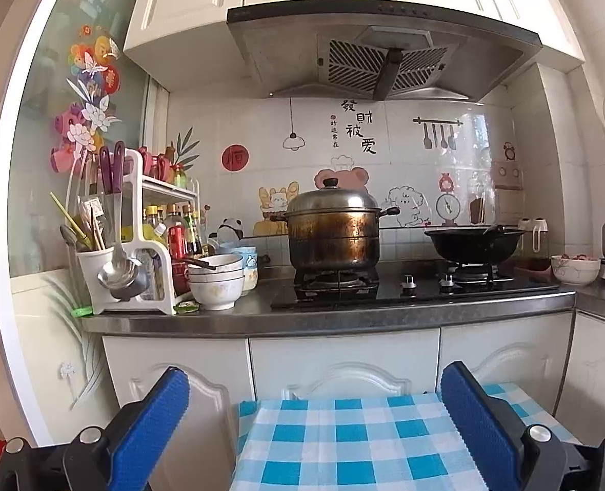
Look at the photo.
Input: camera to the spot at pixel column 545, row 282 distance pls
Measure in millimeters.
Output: 684
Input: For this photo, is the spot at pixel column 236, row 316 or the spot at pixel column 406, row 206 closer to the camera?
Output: spot at pixel column 236, row 316
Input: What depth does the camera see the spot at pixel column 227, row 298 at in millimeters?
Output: 663
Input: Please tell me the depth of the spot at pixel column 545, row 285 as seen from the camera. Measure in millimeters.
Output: 632
